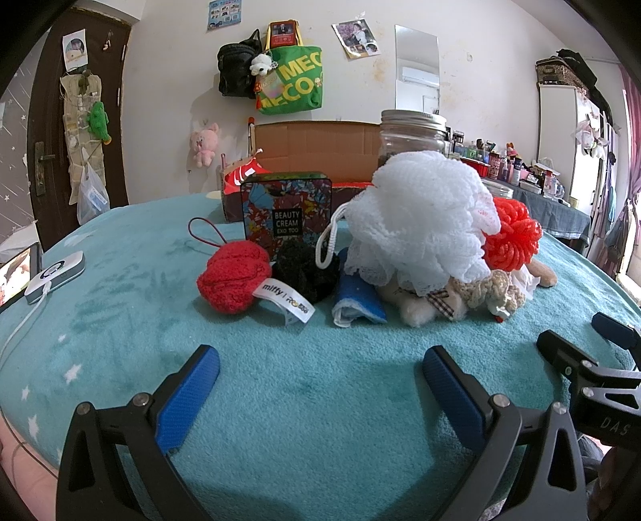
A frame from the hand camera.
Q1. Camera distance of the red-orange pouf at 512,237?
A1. 0.121m.

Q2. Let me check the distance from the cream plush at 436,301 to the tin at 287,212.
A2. 0.123m.

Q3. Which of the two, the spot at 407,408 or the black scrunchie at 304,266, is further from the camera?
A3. The black scrunchie at 304,266.

